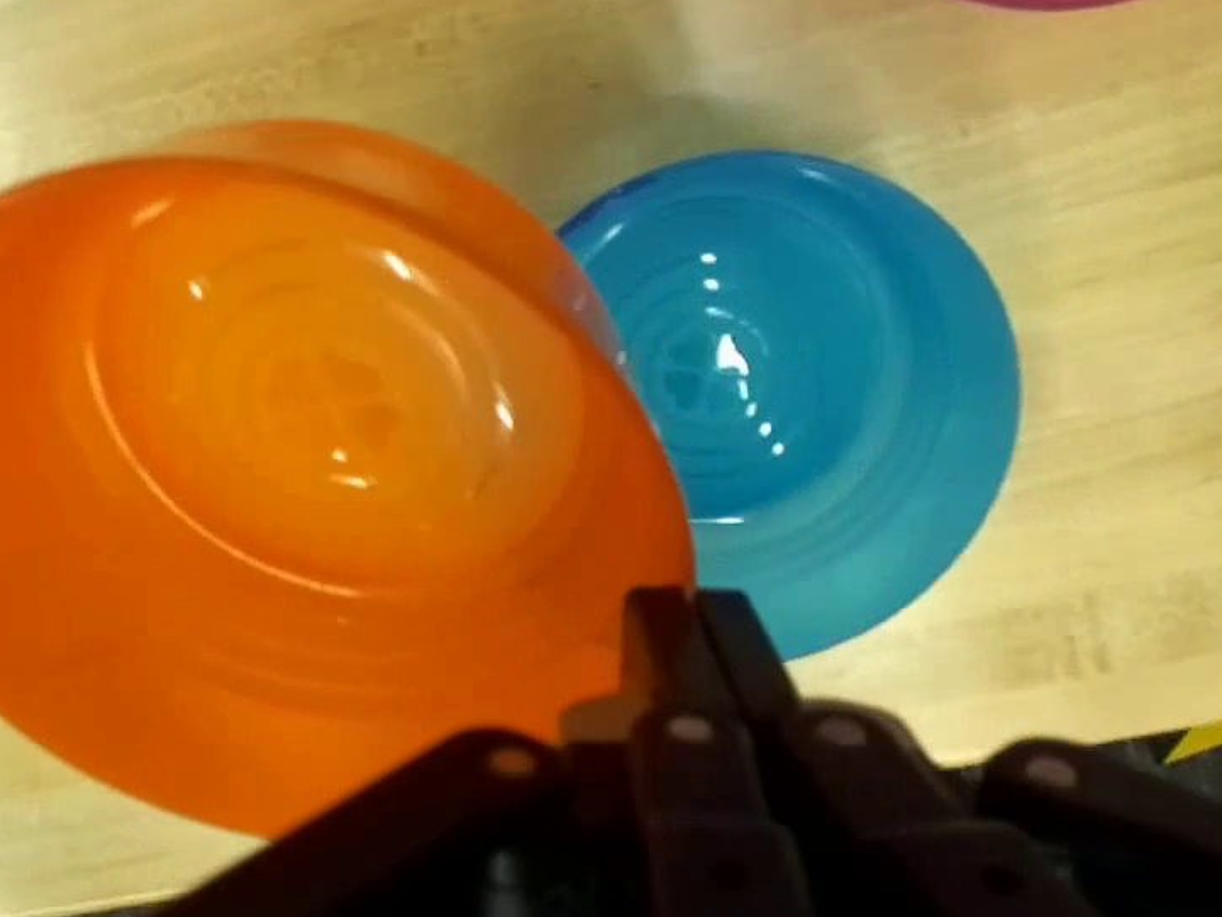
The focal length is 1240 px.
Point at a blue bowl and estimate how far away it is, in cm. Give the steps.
Location: (848, 422)
Edge pixels: (734, 154), (917, 597)
Span in the image = sqrt((917 - 734)**2 + (597 - 154)**2) = 479 px
Actual span ~ 11.3 cm
Depth = focal length * actual span / span in the image = 1240 * 11.3 / 479 = 29.3 cm
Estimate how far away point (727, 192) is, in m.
0.288
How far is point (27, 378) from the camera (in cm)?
20.3
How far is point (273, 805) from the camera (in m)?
0.212
